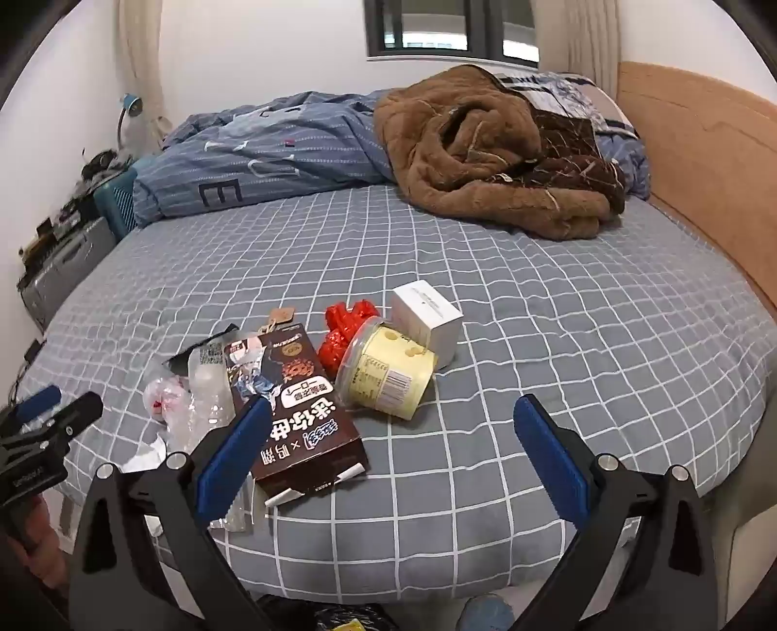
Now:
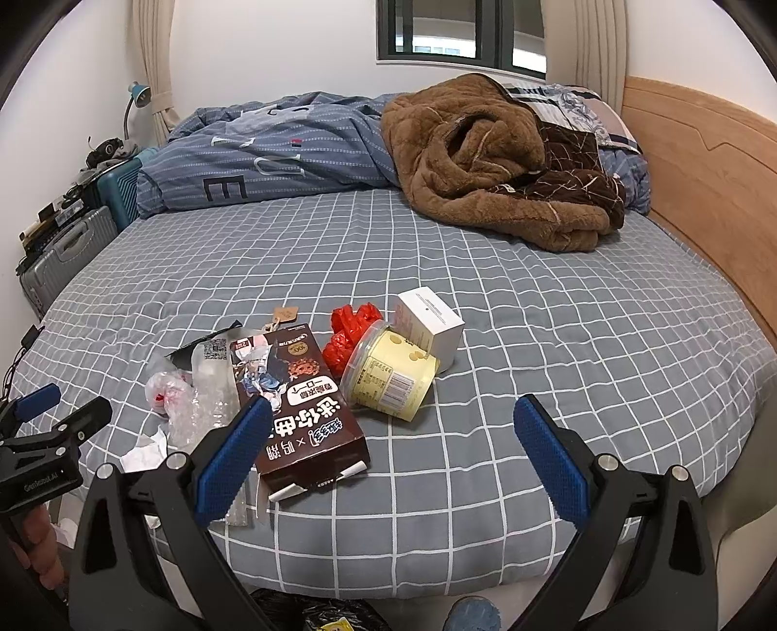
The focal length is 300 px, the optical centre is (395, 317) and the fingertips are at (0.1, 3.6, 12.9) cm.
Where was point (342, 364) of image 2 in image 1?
[337, 363]
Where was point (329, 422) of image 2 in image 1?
[324, 423]
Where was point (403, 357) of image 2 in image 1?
[399, 354]
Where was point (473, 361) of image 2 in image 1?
[474, 355]
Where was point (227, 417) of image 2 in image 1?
[222, 421]
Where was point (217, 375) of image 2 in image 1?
[214, 380]
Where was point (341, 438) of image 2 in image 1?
[336, 440]
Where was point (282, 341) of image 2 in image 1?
[276, 343]
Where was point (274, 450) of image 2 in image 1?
[269, 454]
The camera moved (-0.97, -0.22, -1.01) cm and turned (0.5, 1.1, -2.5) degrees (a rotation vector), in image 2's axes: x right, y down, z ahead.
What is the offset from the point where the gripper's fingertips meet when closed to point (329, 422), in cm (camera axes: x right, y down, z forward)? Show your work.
Same point in image 1: (324, 423)
Lens distortion: too large to triangulate
Estimated depth: about 22.4 cm
Right of the camera: about -5.2 cm
Down from the camera: about 8.3 cm
Offset = (right, down, depth) - fingertips = (-5.2, 8.3, 22.4) - (0.1, 3.6, 12.9) = (-5.3, 4.7, 9.5) cm
Between the fingers? no
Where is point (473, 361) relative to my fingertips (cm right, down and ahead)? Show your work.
Same point in image 1: (474, 355)
Lens distortion: small
Corrected for the turn = (474, 355) rotated by (-0.5, -1.1, 2.5) degrees = (466, 361)
Parallax in x = 466 - 473 = -7 px, too small to triangulate
Estimated depth: about 34.1 cm
Right of the camera: about 9.1 cm
Down from the camera: about 5.2 cm
Offset = (right, down, depth) - fingertips = (9.1, 5.2, 34.1) - (0.1, 3.6, 12.9) = (9.0, 1.6, 21.2) cm
Between the fingers? no
